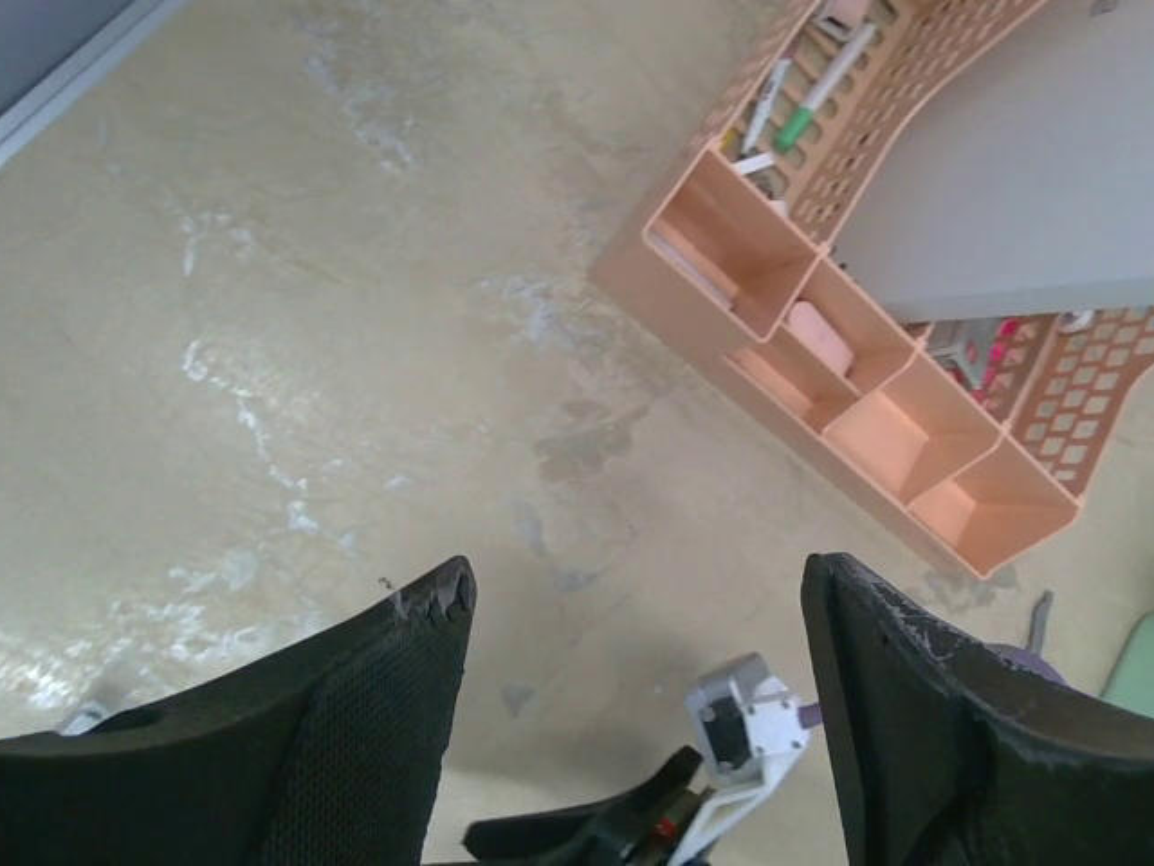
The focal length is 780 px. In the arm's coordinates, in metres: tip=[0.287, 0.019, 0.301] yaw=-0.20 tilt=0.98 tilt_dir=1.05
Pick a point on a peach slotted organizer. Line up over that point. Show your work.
Peach slotted organizer: pixel (859, 361)
Spot straight below the gripper: (443, 524)
Error right in the image ≈ 0.232 m
Error up in the image ≈ 0.097 m
Image right, in the arm's axes = (cos(yaw), sin(yaw)) = (cos(-0.20), sin(-0.20)) = (0.980, -0.199)
Image up, in the arm's axes = (-sin(yaw), cos(yaw)) = (0.199, 0.980)
Move = error right × image right + error up × image up = 0.232 × (0.980, -0.199) + 0.097 × (0.199, 0.980) = (0.247, 0.049) m
New position = tip + move = (0.287, 0.019) + (0.247, 0.049) = (0.534, 0.068) m
Length of the move = √(0.247² + 0.049²) = 0.252 m
Lined up to begin with (within 0.02 m)? 0.252 ≥ 0.02, so no
